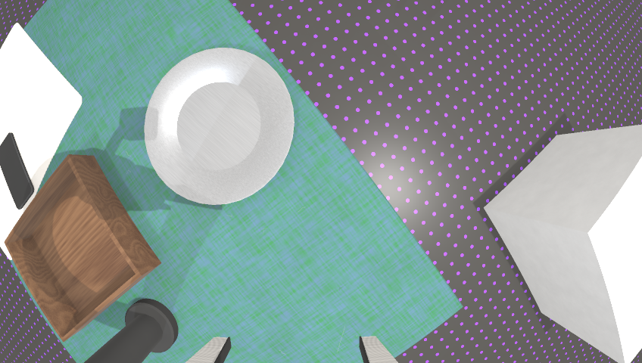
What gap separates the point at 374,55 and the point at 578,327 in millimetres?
1371

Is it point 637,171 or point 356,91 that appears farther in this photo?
point 356,91

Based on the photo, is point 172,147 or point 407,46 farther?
point 407,46

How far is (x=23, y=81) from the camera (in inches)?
16.36

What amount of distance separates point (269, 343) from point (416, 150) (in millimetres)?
945

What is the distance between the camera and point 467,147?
119.8 centimetres

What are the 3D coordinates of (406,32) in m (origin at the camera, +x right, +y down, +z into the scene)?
(0.345, -0.600, 1.176)

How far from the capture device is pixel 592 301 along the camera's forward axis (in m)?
0.731

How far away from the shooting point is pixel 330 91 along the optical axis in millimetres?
1181

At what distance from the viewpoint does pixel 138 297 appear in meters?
0.436

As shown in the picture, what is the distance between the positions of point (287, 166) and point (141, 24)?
1.091 feet

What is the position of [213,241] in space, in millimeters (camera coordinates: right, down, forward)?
(-151, 85, 435)

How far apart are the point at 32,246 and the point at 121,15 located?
0.444 metres

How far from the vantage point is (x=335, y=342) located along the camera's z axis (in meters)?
0.444

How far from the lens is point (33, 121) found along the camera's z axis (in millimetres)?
420

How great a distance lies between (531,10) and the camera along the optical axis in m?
1.179

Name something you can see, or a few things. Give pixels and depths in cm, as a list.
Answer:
- plate [219,125]: 42.5 cm
- phone [15,172]: 41.4 cm
- bin [78,246]: 42.8 cm

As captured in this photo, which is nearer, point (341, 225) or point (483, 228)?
point (341, 225)
